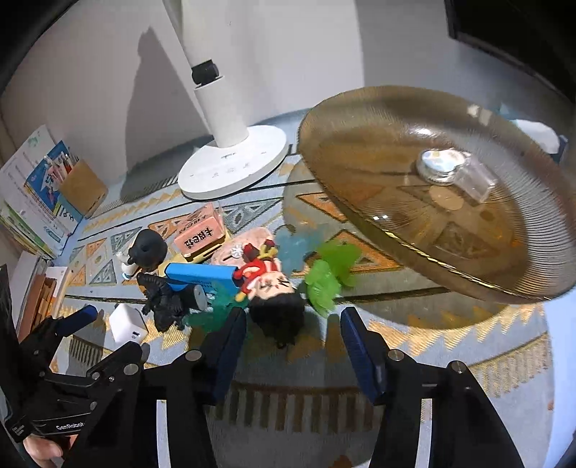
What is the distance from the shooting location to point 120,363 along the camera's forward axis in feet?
0.364

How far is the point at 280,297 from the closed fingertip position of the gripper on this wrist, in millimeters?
14

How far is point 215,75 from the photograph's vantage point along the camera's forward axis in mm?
198

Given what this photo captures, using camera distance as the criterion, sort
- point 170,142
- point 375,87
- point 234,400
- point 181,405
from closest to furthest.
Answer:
point 181,405 → point 234,400 → point 375,87 → point 170,142

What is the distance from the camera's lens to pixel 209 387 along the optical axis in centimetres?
6.1

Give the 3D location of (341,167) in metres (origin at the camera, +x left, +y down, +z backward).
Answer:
(-0.047, -0.079, -0.188)

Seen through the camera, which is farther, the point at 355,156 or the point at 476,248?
the point at 355,156

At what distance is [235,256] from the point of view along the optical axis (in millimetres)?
172

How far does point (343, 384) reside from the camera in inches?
4.48

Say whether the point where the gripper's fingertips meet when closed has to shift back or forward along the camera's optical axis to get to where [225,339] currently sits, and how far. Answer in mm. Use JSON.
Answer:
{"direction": "back", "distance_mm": 46}

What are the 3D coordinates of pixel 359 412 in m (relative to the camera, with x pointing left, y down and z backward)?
(-0.041, 0.092, -0.101)

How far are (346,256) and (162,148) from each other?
41.8 centimetres

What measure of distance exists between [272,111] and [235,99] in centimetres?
6.3

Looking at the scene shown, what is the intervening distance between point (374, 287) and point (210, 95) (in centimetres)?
27.7

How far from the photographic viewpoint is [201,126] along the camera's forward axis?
12.74 inches

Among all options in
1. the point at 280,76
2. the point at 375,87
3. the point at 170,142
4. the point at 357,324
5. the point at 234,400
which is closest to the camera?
the point at 357,324

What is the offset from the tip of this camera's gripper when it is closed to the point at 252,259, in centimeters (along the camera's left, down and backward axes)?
(2.6, -3.3, -1.5)

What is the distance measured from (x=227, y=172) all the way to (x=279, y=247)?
13.4 cm

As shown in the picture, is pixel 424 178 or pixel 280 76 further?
pixel 280 76

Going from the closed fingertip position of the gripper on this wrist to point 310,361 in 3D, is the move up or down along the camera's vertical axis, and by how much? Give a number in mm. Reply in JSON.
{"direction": "down", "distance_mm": 30}

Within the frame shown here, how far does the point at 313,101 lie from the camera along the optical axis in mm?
284

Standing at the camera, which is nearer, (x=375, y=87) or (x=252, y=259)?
(x=252, y=259)

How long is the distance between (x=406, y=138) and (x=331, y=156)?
0.118 meters

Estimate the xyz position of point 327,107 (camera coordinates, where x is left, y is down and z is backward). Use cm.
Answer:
(-3.6, -14.0, -17.6)

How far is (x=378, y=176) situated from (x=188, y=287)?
0.651ft

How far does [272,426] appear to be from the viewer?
0.106 metres

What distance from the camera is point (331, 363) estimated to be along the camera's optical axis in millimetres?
123
